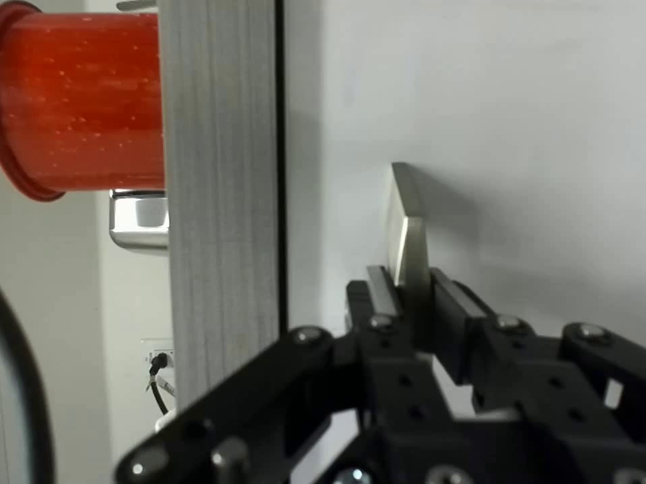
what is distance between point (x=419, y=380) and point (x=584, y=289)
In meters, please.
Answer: Straight line: 0.116 m.
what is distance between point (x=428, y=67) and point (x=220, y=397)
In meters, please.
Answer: Straight line: 0.137 m.
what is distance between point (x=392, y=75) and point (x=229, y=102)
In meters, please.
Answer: Straight line: 0.060 m.
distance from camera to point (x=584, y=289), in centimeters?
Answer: 18.4 cm from the camera.
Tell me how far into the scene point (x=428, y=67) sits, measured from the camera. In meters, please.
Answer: Its depth is about 0.178 m.
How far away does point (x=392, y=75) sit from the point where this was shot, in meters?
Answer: The depth is 0.179 m.
